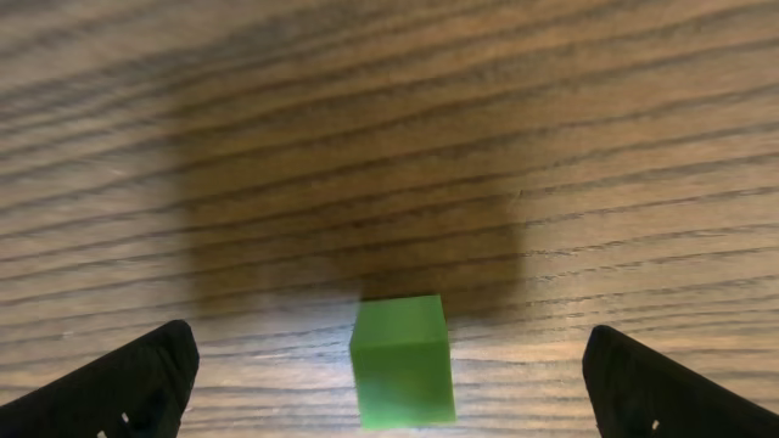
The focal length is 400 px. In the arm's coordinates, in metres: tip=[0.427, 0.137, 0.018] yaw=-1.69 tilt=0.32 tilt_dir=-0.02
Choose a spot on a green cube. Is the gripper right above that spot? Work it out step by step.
Green cube: pixel (404, 363)
Where the gripper would land: (390, 330)
Offset right in the image ≈ 0.004 m
Offset up in the image ≈ -0.008 m
Image right, in the arm's axes = (cos(yaw), sin(yaw)) = (cos(-1.69), sin(-1.69)) = (-0.119, -0.993)
Image up, in the arm's axes = (-sin(yaw), cos(yaw)) = (0.993, -0.119)
Move = offset right * image right + offset up * image up = 0.004 * (-0.119, -0.993) + (-0.008) * (0.993, -0.119) = (-0.008, -0.003) m
Target = tip + move = (0.427, 0.137) + (-0.008, -0.003) = (0.419, 0.134) m
Length of the move = sqrt((-0.008)^2 + (-0.003)^2) = 0.009 m
Lined up (within 0.02 m)? 0.009 < 0.02, so yes
